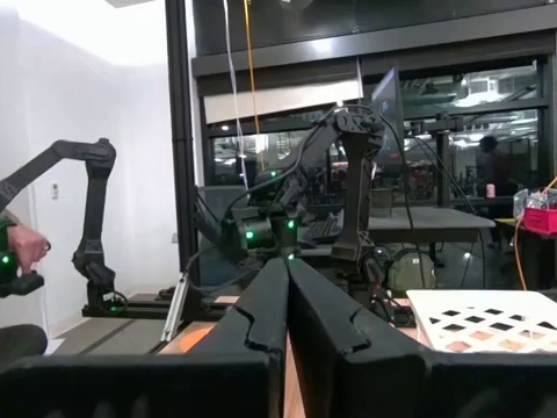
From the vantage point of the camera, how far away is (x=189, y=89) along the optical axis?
791 millimetres

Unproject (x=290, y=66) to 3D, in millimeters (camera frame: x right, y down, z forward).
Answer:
(99, -1224, 3282)

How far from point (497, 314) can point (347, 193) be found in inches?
16.05

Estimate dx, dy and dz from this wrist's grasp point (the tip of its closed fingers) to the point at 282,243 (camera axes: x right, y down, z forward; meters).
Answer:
(0.003, 0.038, 0.519)

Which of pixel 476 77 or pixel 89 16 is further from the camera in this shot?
pixel 476 77

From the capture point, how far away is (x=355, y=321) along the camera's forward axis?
6.9cm

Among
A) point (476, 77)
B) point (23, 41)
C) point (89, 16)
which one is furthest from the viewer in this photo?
point (476, 77)

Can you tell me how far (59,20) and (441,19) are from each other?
2963 mm

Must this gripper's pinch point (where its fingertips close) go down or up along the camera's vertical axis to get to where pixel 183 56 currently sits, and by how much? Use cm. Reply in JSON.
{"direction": "up", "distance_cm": 33.6}

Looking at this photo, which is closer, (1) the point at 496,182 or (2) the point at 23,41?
(2) the point at 23,41

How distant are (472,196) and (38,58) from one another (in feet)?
11.818

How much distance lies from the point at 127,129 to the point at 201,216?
2794mm

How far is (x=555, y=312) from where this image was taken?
0.399 meters

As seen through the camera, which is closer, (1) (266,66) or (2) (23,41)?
(2) (23,41)

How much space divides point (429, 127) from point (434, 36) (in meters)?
1.879

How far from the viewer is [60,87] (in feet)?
8.796

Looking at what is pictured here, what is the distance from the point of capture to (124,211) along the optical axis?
3.280 meters

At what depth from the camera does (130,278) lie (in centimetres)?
332.5

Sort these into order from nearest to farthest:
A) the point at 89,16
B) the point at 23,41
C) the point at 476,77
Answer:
the point at 23,41 → the point at 89,16 → the point at 476,77

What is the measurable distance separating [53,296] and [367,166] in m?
2.638

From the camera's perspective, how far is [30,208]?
8.126 ft

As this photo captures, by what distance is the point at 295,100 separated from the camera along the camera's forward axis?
3325mm

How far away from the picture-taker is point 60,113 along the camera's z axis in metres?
2.680

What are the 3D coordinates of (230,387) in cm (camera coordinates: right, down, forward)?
(-0.5, 1.7, 3.6)

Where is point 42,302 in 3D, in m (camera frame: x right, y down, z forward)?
(-1.642, 0.650, 2.507)

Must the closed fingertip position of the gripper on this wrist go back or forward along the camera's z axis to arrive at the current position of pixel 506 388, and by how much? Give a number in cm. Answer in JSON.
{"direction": "back", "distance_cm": 7.2}

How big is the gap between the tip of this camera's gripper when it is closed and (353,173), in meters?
0.680
